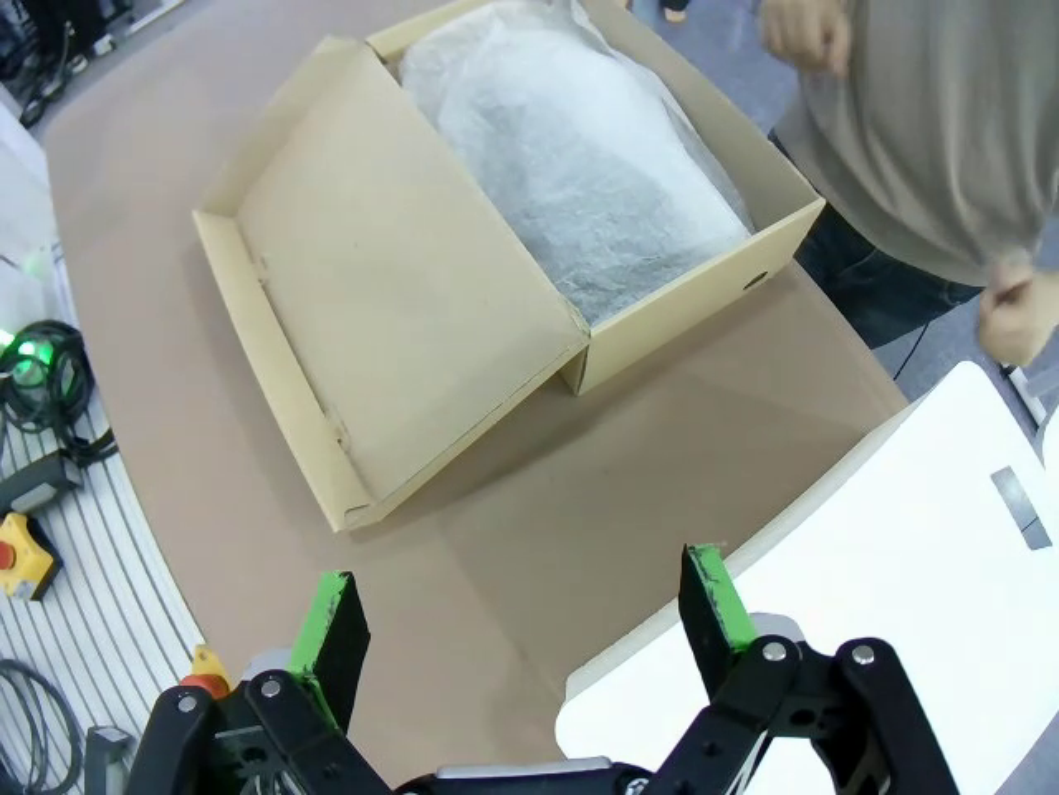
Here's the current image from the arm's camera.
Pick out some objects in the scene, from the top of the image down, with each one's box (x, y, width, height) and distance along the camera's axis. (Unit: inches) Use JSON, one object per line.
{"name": "open cardboard box", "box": [195, 0, 627, 530], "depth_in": 16.4}
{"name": "white plastic-wrapped package", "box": [400, 0, 350, 325], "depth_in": 16.3}
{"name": "coiled black cable", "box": [0, 320, 117, 147], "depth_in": 22.1}
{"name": "white board", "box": [556, 363, 503, 432], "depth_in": 16.1}
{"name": "black power adapter", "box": [0, 450, 83, 65], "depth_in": 21.2}

